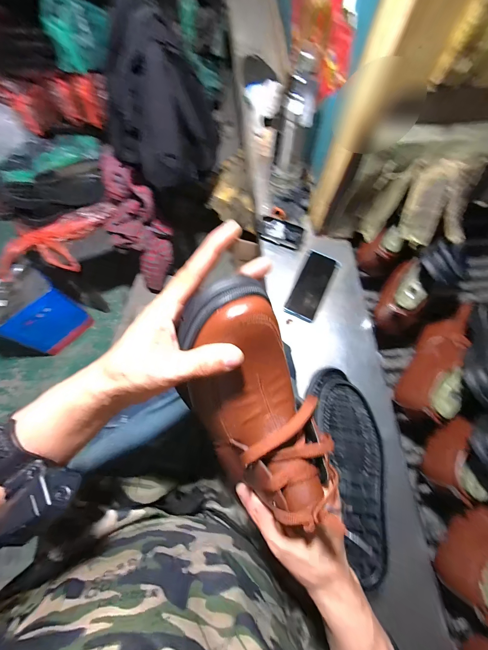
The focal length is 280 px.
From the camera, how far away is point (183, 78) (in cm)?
60.3

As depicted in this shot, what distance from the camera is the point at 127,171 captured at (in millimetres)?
843

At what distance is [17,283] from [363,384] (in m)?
1.12

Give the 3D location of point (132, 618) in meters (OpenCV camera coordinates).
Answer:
(-0.084, 0.221, 0.212)

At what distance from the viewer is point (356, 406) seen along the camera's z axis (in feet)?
1.65

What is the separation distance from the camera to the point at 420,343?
57.8 centimetres

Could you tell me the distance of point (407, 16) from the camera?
304 millimetres

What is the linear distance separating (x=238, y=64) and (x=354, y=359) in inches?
38.40

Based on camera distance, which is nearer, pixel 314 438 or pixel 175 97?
pixel 314 438

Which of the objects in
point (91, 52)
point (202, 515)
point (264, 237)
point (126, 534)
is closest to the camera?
point (126, 534)

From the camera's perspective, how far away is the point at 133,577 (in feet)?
0.82

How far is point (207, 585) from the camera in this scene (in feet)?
0.85

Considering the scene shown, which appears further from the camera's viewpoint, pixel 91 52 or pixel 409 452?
pixel 91 52

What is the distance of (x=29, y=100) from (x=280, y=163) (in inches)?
45.64

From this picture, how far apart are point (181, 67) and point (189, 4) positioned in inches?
41.59

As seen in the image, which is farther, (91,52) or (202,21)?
(202,21)

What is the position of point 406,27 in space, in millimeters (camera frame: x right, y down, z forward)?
(179, -329, 310)

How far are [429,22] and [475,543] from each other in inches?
29.17

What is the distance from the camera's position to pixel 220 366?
0.21 meters

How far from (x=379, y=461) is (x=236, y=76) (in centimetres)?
114.6

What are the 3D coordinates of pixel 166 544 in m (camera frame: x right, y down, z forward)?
(-0.082, 0.232, 0.296)

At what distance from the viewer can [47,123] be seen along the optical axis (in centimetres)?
115.5

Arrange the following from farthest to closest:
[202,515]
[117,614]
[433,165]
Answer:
[433,165] > [202,515] > [117,614]
